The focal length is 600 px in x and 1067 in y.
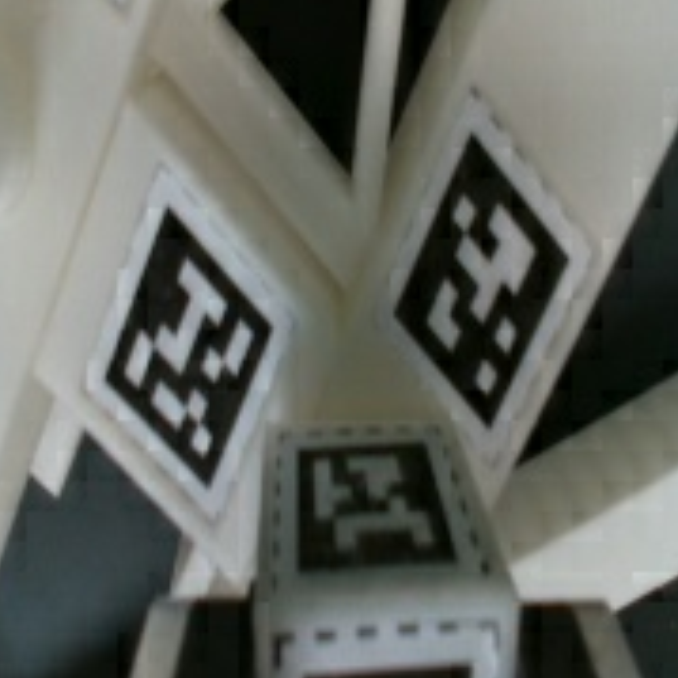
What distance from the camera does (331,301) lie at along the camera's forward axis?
10.1 centimetres

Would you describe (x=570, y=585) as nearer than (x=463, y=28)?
No

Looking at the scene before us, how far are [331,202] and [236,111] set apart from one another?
18 millimetres

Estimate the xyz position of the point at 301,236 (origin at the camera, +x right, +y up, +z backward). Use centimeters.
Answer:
(-0.7, 1.0, -10.3)

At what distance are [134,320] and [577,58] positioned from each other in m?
0.073

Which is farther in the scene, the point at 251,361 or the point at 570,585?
the point at 570,585

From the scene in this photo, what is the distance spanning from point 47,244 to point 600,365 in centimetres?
17.0

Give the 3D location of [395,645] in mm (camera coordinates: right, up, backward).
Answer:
(6, -19, -66)

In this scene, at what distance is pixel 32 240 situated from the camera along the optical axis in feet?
0.307

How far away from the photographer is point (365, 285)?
97mm

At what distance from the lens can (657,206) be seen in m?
0.190

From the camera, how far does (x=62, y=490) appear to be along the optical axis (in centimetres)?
20.9

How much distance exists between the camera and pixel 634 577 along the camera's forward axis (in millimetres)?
188

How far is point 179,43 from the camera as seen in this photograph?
0.097 metres

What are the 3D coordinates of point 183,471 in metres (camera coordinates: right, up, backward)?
(-0.026, -0.013, -0.102)

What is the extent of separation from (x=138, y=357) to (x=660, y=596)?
19.3 centimetres

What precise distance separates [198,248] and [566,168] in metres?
0.058

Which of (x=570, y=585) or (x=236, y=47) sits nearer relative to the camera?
(x=236, y=47)

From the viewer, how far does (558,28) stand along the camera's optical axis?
0.089 meters

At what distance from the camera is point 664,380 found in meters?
0.199

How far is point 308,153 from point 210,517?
0.128ft
